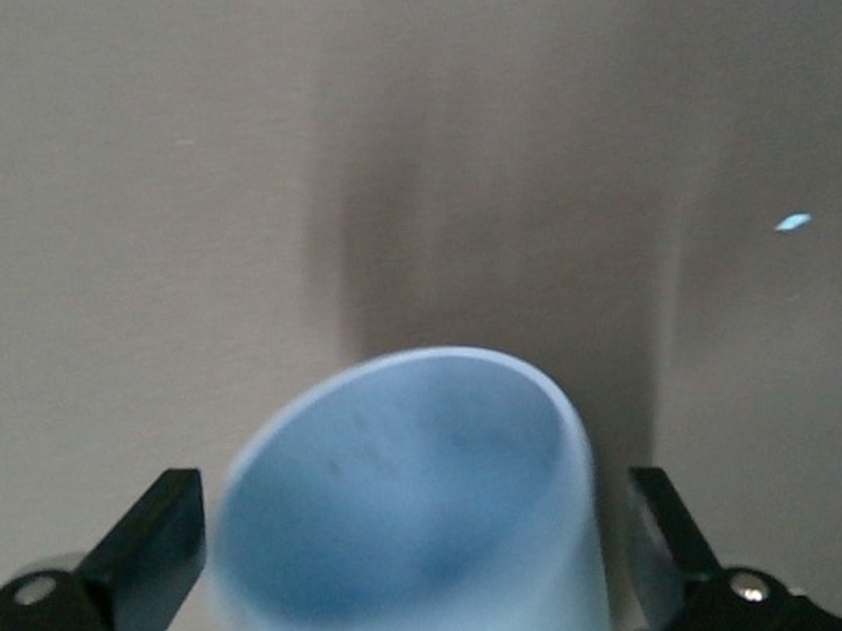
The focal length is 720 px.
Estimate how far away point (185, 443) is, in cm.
21.5
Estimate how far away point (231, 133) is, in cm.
20.1
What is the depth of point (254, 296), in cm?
20.8
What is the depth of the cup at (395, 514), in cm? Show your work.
Physical size ≈ 8.8 cm
Edges: (218, 514), (593, 514)
Size in the image = 593 - 218 = 375 px
Depth = focal length × physical size / size in the image = 720 × 8.8 / 375 = 16.9 cm
